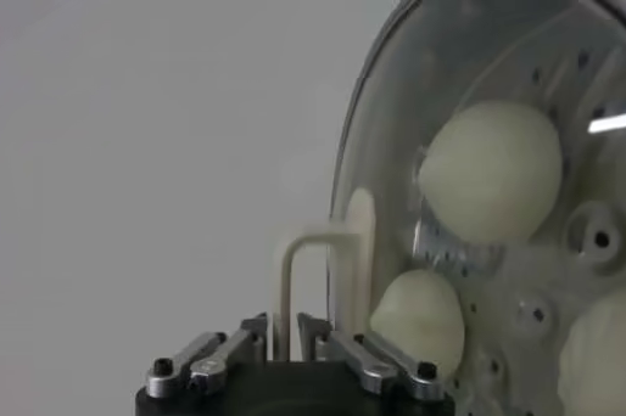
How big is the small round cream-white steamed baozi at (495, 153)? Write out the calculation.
Actual size ~ 6.9 cm
Edges: (473, 242), (508, 102)
Apparent size = sqrt((508 - 473)**2 + (242 - 102)**2) = 144 px
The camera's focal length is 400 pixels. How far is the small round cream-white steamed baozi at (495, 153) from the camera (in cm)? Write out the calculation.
Depth = focal length * actual size / apparent size = 400 * 6.9 / 144 = 19.2 cm
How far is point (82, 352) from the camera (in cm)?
48.5
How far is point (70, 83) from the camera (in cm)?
46.0
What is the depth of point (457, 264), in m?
0.26
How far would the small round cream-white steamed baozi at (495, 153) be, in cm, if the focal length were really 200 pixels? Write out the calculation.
Depth = focal length * actual size / apparent size = 200 * 6.9 / 144 = 9.6 cm
